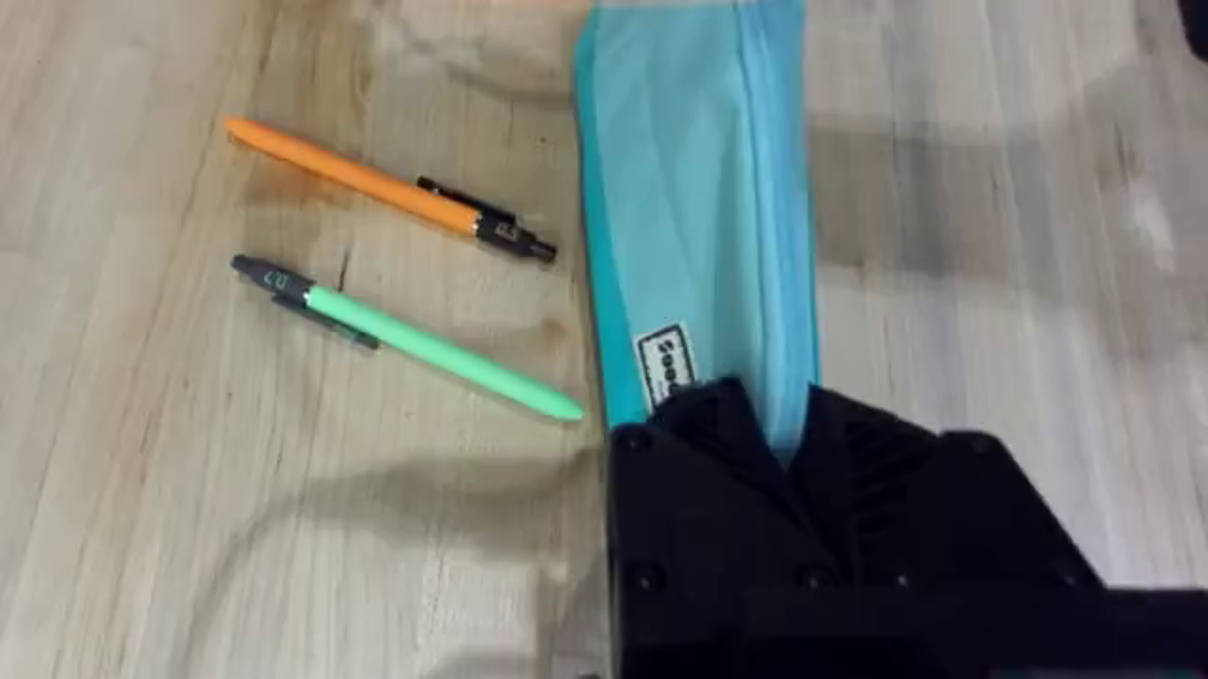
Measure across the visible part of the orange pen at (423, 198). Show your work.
Physical span ≈ 14.5 cm
Edge pixels: (227, 120), (556, 251)
Apparent span = sqrt((556 - 227)^2 + (251 - 120)^2) = 354 px
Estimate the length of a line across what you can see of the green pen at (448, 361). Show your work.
Physical span ≈ 14.6 cm
Edge pixels: (232, 265), (580, 420)
Apparent span = sqrt((580 - 232)^2 + (420 - 265)^2) = 381 px
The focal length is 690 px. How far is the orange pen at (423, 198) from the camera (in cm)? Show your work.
Distance = focal length * physical span / apparent span = 690 * 14.5 / 354 = 28.3 cm
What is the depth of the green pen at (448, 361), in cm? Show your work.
Distance = focal length * physical span / apparent span = 690 * 14.6 / 381 = 26.4 cm
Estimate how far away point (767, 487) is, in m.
0.142
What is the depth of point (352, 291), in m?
0.270
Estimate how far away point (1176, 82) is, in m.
0.324
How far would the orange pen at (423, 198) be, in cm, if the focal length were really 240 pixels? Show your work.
Distance = focal length * physical span / apparent span = 240 * 14.5 / 354 = 9.8 cm
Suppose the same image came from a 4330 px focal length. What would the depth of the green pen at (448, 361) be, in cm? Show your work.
Distance = focal length * physical span / apparent span = 4330 * 14.6 / 381 = 165.9 cm
